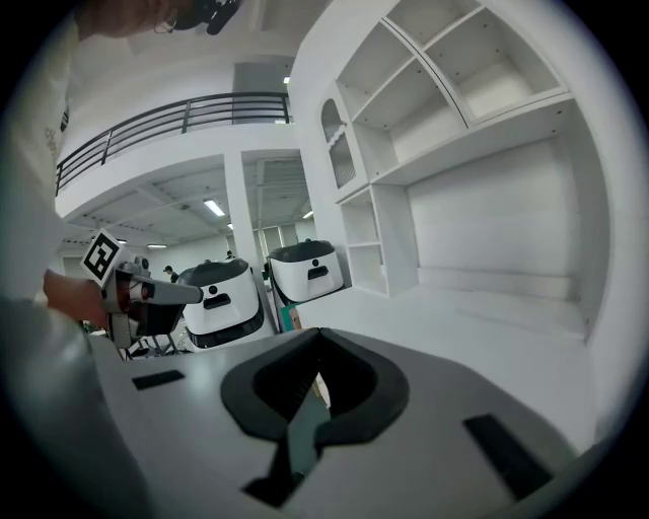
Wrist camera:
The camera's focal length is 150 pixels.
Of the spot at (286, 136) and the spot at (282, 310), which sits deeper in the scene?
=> The spot at (286, 136)
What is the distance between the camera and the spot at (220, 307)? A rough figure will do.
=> ~33 inches
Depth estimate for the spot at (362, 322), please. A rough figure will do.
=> ~20 inches
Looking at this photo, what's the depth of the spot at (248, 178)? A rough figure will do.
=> ~99 inches
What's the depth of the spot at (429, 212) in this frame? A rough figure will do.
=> ~24 inches
